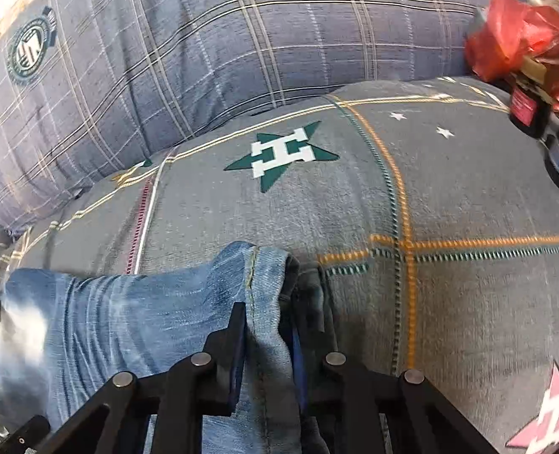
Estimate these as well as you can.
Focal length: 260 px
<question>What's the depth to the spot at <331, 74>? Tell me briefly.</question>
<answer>13.1 inches or so.</answer>
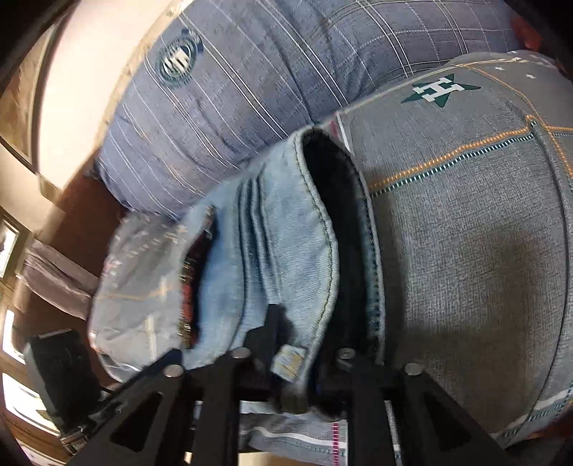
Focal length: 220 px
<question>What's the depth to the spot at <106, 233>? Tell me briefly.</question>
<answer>25.3 inches or so.</answer>
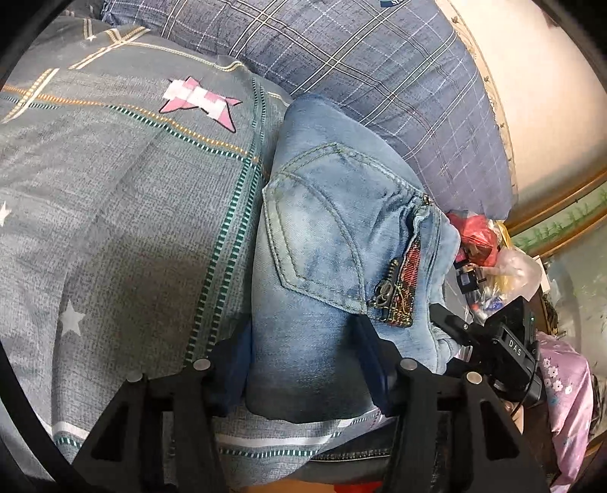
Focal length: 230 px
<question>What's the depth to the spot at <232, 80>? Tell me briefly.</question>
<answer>8.6 inches or so.</answer>
